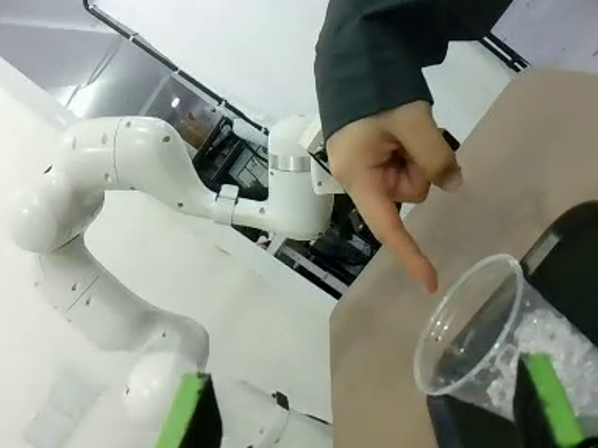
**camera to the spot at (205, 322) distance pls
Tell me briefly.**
Somewhere near 76 inches.

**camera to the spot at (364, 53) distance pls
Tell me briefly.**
Roughly 15 inches.

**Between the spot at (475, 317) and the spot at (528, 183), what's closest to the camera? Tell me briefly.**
That's the spot at (475, 317).

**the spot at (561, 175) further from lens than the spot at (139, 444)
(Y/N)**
N

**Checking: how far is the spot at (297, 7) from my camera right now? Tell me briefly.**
About 87 inches.

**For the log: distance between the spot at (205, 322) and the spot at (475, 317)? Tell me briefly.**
approx 66 inches

